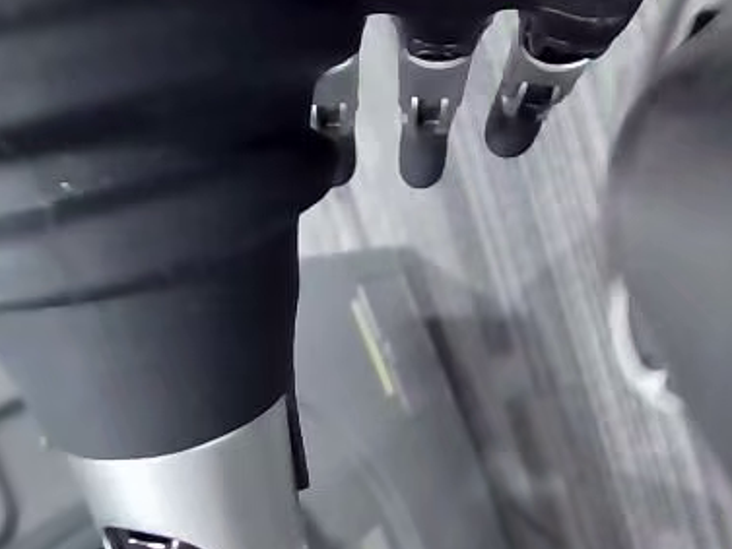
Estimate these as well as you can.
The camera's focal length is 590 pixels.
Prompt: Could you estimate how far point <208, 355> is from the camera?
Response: 6.3 cm.

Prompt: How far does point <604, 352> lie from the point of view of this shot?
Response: 55.6 cm.

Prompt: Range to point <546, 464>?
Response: 59.2 cm.

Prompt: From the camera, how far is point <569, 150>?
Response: 55.7 cm.

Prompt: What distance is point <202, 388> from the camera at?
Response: 6.5 cm.

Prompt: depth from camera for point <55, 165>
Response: 4.7 cm.

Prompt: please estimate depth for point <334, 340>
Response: 42.7 cm.

